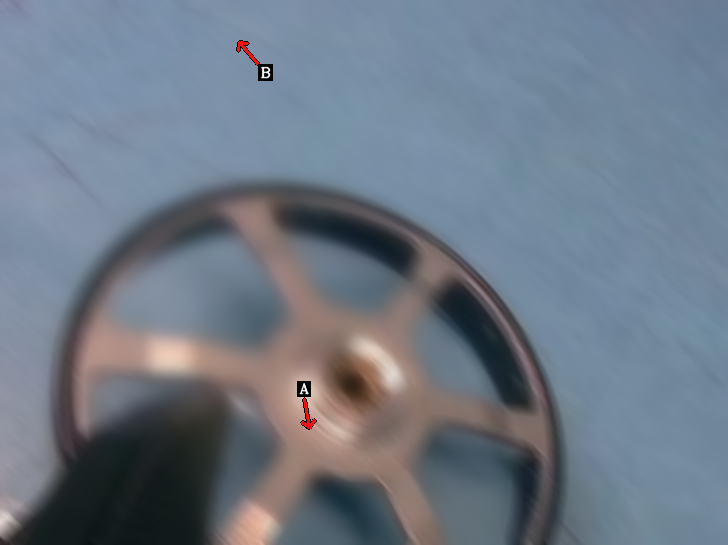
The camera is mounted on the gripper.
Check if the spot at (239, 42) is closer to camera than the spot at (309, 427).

No

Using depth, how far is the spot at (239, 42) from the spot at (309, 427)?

Approximately 12.3cm

